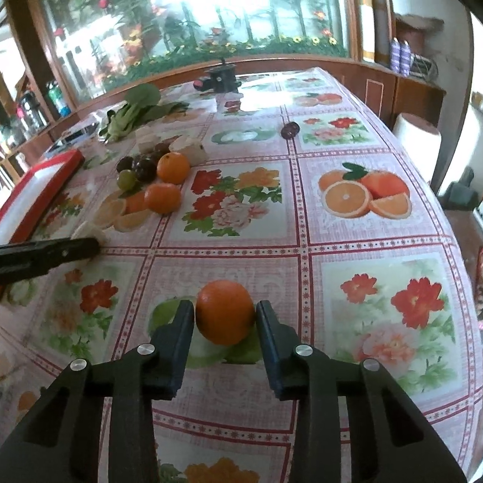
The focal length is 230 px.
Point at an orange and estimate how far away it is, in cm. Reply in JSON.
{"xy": [224, 309], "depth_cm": 10.3}
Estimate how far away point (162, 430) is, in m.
0.101
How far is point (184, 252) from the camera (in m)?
0.180
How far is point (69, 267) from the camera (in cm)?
19.6
